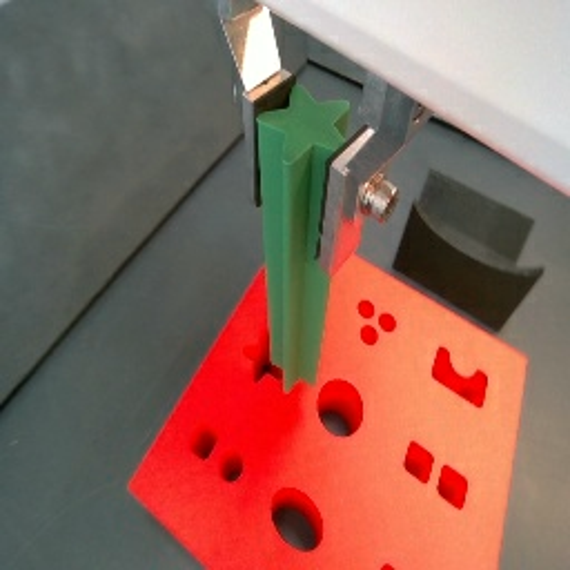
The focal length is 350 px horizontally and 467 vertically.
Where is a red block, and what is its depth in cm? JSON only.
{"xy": [410, 468], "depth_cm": 26.6}
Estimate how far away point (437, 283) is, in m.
0.366
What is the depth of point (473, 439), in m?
0.255
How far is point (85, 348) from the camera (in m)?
0.341
